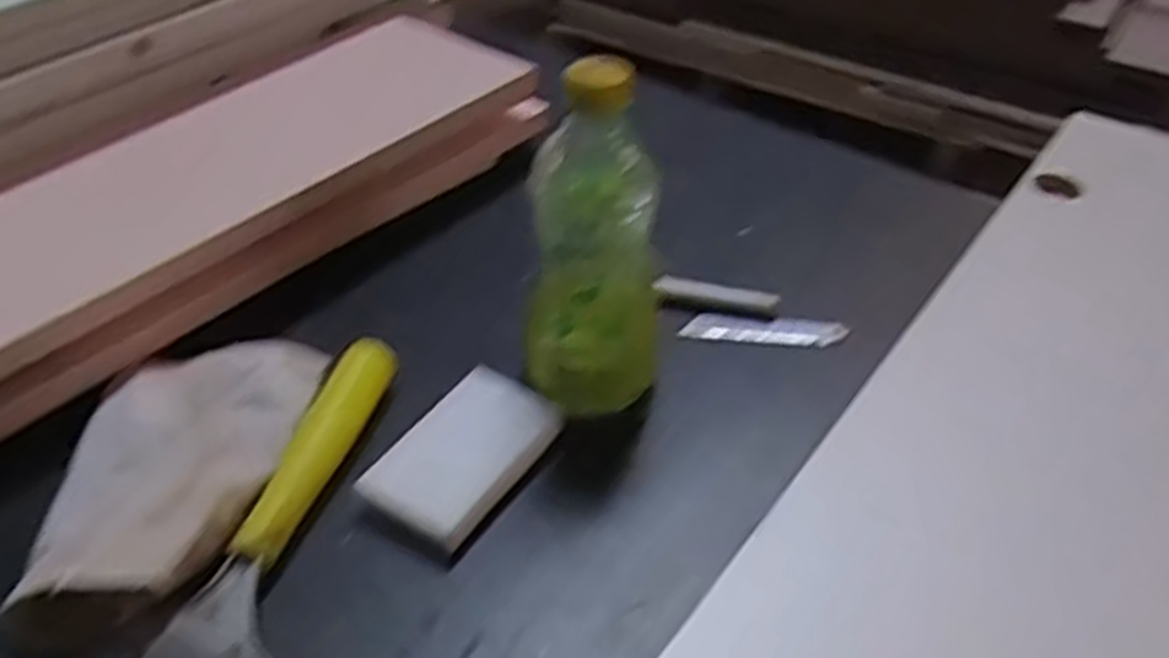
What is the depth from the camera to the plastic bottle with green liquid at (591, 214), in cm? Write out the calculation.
Opposite edges: (593, 54), (586, 418)
Physical span across the view ≈ 18.7 cm
Span in the image = √((593 − 586)² + (418 − 54)²) = 364 px
Focal length ≈ 960 px
Distance = focal length × physical span ÷ span in the image = 960 × 18.7 ÷ 364 = 49.3 cm
